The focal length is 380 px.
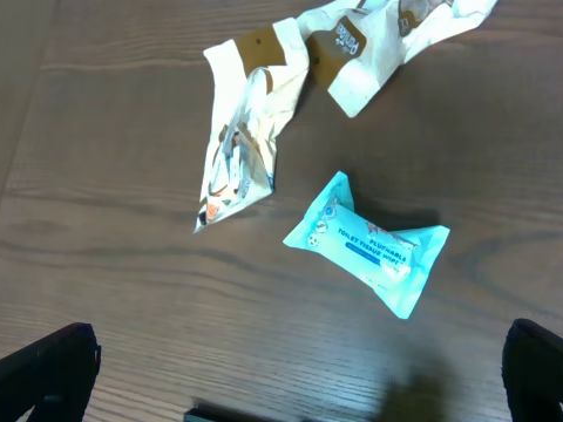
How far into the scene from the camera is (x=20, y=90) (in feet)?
1.762

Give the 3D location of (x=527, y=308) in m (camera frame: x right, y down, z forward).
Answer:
(0.203, 0.081, 0.315)

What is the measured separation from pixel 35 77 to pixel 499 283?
0.650 metres

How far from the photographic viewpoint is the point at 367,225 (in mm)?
323

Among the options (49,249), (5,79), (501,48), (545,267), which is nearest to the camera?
(545,267)

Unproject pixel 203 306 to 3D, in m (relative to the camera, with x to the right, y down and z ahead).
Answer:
(-0.082, 0.100, 0.399)

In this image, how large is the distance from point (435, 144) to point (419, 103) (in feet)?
0.153

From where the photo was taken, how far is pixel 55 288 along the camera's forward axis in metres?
0.460

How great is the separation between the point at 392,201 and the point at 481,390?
17.7 cm

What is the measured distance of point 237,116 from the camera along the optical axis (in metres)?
0.390

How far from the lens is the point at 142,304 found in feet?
1.379

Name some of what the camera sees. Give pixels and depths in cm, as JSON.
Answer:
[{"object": "light blue packet", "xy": [370, 244], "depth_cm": 32.0}, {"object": "counter", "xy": [134, 340], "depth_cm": 41.3}]

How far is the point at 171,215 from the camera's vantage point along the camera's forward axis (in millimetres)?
435

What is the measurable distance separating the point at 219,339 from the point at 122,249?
16.2 cm

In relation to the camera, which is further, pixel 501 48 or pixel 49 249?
pixel 49 249

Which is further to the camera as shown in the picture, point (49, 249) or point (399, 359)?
point (49, 249)

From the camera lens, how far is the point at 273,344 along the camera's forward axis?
369 mm

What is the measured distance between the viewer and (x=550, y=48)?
35.6 cm
